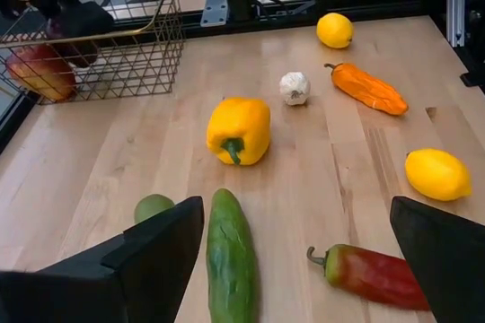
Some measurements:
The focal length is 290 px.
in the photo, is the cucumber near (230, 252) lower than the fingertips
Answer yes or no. yes
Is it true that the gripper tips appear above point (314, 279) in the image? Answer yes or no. yes
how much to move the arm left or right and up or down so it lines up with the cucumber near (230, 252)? left 5 centimetres, then down 11 centimetres
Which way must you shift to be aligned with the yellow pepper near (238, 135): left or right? left
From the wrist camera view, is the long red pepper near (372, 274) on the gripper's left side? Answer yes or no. no
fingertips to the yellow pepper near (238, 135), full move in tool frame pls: left 5 centimetres, then down 3 centimetres, then forward 23 centimetres
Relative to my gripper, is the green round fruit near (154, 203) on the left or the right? left
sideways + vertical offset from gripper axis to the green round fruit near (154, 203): left 13 centimetres, then down 9 centimetres
